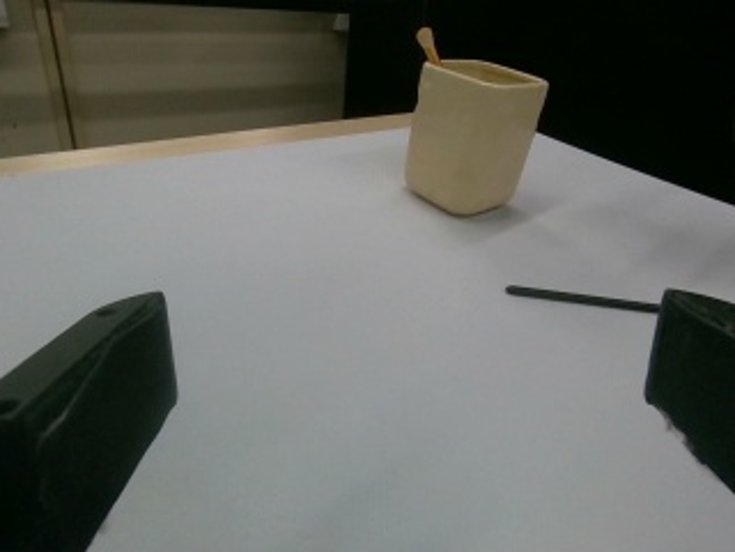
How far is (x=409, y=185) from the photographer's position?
17.42 inches

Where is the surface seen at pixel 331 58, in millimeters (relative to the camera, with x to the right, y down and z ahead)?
(-127, -771, 1764)

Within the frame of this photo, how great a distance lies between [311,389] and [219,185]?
0.24 m

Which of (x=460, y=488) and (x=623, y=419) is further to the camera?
(x=623, y=419)

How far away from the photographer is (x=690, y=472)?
23.1 cm

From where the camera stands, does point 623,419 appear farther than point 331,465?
Yes

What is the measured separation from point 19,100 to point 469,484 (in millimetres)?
1462

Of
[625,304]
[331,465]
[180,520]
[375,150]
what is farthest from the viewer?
[375,150]

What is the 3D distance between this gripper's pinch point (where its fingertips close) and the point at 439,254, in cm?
25.8

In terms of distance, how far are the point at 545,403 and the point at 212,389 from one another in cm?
16.5

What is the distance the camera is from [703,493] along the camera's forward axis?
0.22 m

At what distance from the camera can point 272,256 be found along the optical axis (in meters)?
0.33

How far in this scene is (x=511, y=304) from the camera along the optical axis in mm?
324

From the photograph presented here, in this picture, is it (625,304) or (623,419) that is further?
(625,304)

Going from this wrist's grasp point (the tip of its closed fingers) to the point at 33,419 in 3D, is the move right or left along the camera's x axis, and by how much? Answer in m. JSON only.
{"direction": "left", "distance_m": 0.044}

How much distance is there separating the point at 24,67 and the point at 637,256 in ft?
4.63

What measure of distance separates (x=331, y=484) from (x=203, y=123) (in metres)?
1.57

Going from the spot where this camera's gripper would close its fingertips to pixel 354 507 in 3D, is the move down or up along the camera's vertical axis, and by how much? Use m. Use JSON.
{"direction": "down", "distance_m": 0.082}

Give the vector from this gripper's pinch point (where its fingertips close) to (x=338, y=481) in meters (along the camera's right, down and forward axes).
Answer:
(-0.020, 0.076, 0.087)

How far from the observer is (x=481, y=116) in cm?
37.3

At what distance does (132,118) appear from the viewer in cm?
142.6

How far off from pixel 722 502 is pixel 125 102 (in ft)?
5.11

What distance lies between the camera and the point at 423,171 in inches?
16.66

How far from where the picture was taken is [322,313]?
289 millimetres

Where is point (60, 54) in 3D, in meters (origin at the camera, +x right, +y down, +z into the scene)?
(-0.772, -0.558, 1.234)

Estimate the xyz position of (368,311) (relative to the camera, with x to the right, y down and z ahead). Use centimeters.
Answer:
(0.1, 2.1, 29.7)

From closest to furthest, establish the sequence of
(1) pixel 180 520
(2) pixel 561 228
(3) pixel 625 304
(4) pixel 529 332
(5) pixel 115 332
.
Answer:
(5) pixel 115 332
(1) pixel 180 520
(4) pixel 529 332
(3) pixel 625 304
(2) pixel 561 228
